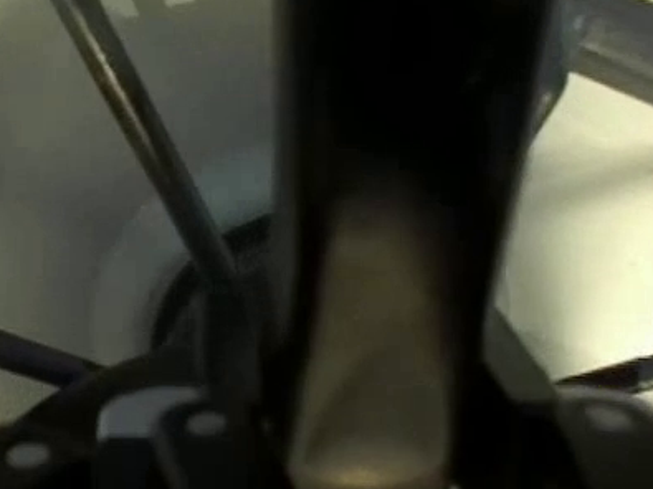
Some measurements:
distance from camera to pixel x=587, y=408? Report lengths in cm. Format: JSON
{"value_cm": 13.5}
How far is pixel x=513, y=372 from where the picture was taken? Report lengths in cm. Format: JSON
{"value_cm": 14.7}
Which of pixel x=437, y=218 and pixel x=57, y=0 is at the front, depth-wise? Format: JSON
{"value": "pixel x=437, y=218"}
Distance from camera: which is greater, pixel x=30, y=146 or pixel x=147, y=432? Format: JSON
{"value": "pixel x=30, y=146"}
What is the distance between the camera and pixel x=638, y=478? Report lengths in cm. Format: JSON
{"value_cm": 12.2}
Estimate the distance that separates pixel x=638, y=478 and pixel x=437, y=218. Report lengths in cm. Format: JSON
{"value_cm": 3.1}
